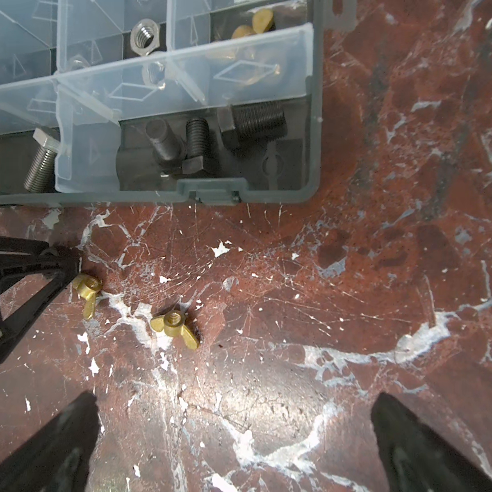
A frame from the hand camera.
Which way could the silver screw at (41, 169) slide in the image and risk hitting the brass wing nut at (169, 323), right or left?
Right

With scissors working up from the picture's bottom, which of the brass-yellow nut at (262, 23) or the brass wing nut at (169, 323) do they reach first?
The brass wing nut

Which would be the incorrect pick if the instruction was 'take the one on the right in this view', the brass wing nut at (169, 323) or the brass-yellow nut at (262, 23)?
The brass wing nut

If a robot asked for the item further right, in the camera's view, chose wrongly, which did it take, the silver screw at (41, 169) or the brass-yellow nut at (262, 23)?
The silver screw

